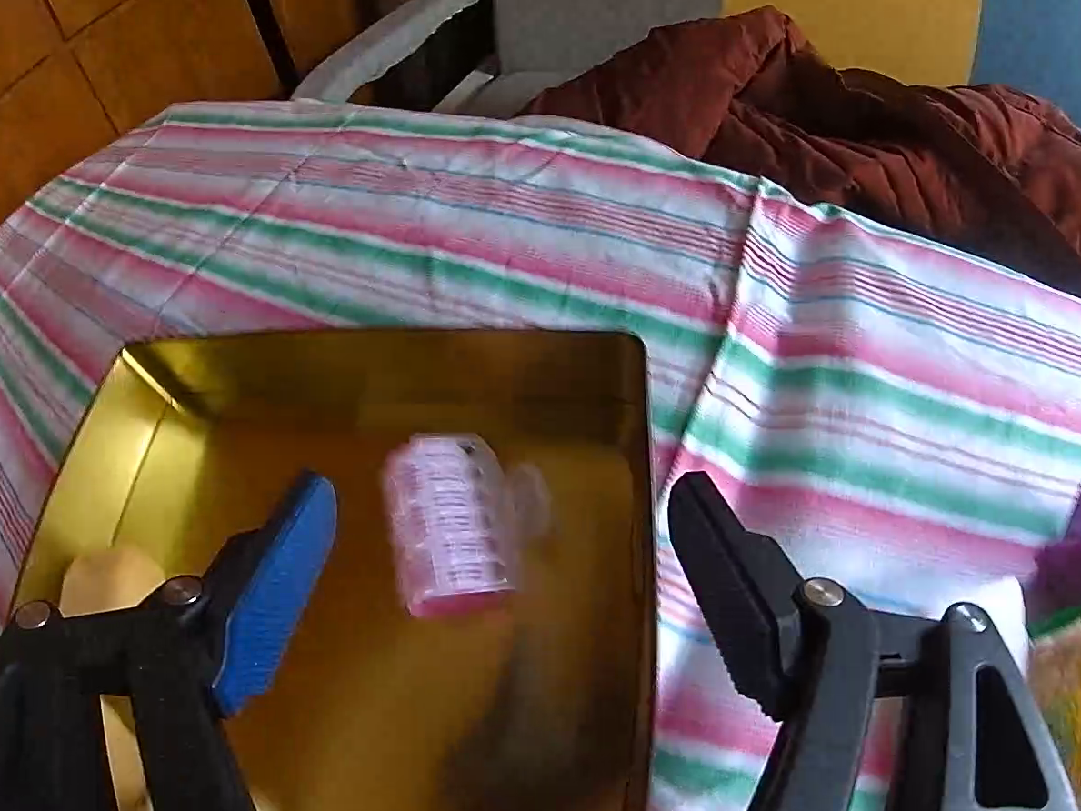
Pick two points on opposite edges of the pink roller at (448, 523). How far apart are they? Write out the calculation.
True size ≈ 4.2 cm
Edge pixels: (391, 532), (506, 514)
Size in pixels = √((506 − 391)² + (532 − 514)²) = 116 px
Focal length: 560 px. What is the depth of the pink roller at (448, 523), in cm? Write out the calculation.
Depth = focal length × true size / size in pixels = 560 × 4.2 / 116 = 20.3 cm
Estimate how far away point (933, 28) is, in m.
0.497
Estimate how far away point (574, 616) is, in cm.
18.7
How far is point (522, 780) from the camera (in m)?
0.151
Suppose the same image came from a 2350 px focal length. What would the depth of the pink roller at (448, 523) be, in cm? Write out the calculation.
Depth = focal length × true size / size in pixels = 2350 × 4.2 / 116 = 85.1 cm
